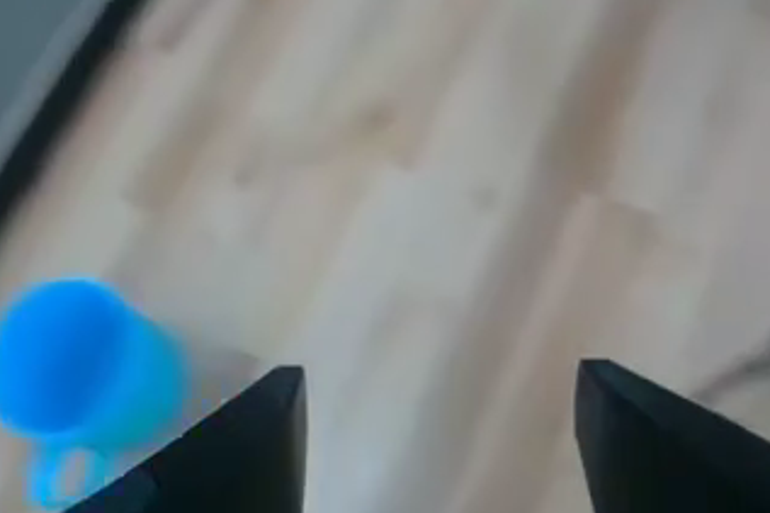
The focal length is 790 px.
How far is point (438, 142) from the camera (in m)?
0.521
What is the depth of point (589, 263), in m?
0.476
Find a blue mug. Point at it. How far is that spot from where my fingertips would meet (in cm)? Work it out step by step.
Where the fingertips would meet: pixel (438, 398), depth ≈ 11.0 cm
Blue mug: pixel (81, 363), depth ≈ 48.4 cm
Forward = object depth - fingertip depth = 48.4 - 11.0 = 37.4 cm
Right of the fingertips ≈ -18.5 cm
Down from the fingertips ≈ 4.4 cm
Total distance = √(forward² + right² + down²) = √(37.4² + (-18.5)² + 4.4²) = 42.0 cm
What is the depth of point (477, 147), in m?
0.515
